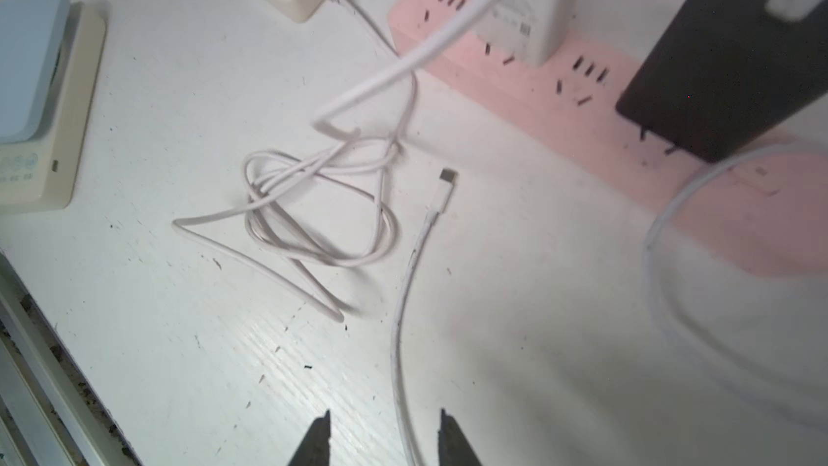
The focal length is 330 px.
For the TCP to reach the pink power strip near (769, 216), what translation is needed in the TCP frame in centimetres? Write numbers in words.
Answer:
Right: sixteen centimetres; up: four centimetres; forward: six centimetres
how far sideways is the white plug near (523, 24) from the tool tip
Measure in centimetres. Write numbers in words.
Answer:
Right: six centimetres
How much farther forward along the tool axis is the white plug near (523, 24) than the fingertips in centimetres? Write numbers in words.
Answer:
Eleven centimetres
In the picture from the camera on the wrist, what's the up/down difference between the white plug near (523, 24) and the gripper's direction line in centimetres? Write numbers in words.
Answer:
Up: ten centimetres
